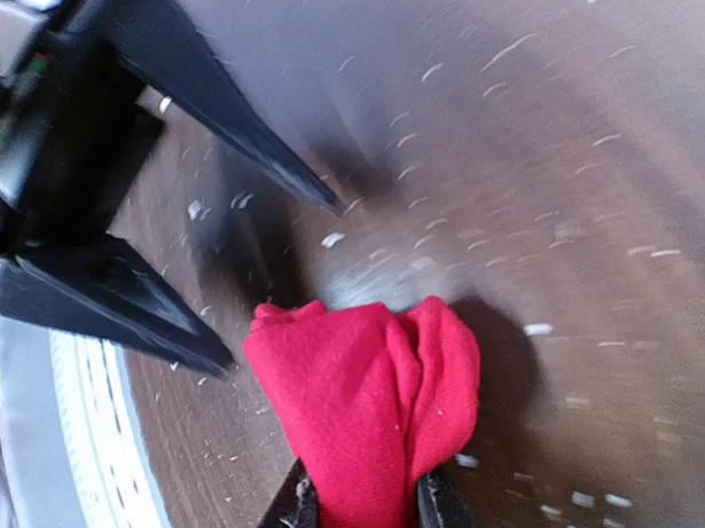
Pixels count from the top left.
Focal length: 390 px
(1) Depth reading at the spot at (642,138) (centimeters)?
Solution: roughly 8.6 cm
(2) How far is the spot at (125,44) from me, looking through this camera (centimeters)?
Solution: roughly 7.6 cm
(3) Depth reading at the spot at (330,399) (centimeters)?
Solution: roughly 8.0 cm
